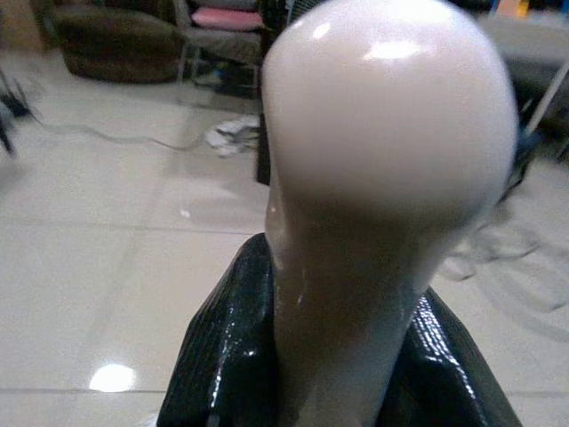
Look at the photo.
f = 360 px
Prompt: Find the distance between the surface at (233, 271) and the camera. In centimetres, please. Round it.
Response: 7 centimetres or so.

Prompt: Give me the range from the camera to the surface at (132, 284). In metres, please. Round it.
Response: 0.89 metres or so.

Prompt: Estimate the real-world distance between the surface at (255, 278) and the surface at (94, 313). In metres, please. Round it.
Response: Estimated: 0.90 metres.

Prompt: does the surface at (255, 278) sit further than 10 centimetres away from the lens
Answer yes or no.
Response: no

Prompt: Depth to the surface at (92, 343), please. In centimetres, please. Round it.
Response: I'd estimate 78 centimetres.

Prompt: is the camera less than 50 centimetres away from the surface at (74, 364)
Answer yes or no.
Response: no

